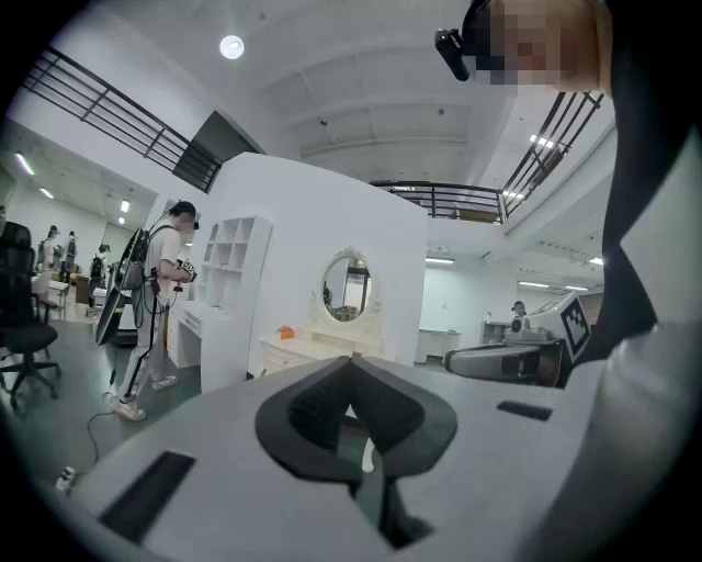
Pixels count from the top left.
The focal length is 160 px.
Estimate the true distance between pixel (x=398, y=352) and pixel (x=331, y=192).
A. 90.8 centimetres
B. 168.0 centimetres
B.
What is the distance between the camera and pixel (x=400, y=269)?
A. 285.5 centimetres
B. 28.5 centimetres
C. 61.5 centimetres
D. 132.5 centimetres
D.
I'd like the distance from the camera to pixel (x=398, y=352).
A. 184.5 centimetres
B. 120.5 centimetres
B.
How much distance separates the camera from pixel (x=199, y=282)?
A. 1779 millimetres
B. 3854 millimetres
A.
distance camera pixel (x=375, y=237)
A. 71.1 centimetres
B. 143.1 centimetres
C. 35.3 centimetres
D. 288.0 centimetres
B.
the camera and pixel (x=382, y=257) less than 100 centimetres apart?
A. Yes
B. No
B.
